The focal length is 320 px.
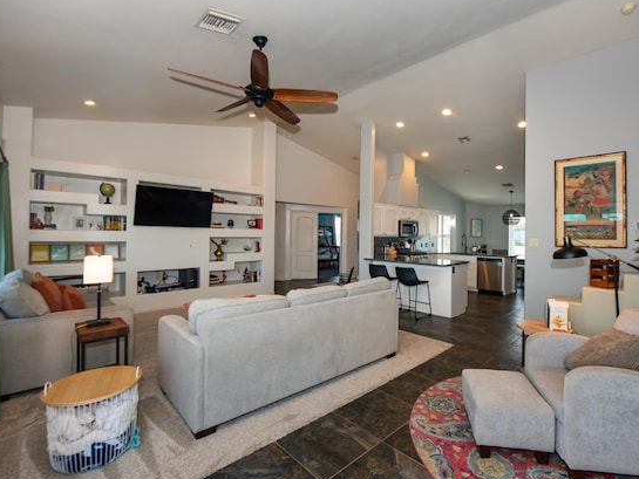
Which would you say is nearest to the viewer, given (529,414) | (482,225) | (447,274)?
(529,414)

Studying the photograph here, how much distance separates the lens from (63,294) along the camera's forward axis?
3.46m

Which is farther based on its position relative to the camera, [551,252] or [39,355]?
[551,252]

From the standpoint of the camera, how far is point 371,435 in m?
2.19

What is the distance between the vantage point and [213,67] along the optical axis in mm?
3996

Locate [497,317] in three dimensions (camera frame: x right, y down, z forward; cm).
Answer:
(292, 128, 513)

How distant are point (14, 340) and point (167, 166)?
13.5 ft

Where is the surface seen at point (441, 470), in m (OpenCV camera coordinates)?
(0.71, 1.33, 1.84)

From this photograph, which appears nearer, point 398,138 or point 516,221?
point 398,138

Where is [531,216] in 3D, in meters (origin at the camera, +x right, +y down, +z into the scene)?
(2.68, -0.30, 3.91)

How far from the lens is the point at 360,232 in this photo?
20.4 ft

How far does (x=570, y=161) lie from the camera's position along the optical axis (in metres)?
3.61

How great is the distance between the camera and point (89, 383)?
2123mm

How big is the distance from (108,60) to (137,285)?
3533mm

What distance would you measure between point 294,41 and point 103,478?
3968mm

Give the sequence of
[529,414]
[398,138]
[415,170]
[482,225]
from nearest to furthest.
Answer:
[529,414], [398,138], [415,170], [482,225]

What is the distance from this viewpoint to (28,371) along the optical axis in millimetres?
2827

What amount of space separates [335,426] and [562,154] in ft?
12.8

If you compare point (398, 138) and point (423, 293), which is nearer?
point (423, 293)

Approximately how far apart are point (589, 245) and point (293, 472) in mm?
3832

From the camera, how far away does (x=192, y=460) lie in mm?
1982

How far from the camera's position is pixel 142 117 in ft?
18.6

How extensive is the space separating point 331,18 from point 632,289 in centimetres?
378
